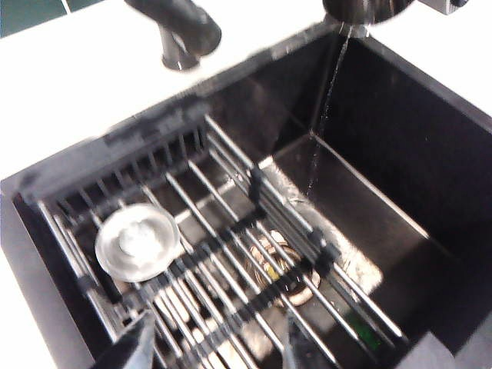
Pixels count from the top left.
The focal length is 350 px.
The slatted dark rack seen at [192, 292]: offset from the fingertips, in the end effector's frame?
left 5.6 centimeters, down 19.7 centimeters, forward 20.1 centimeters
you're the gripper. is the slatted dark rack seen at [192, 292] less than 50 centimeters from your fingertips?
yep
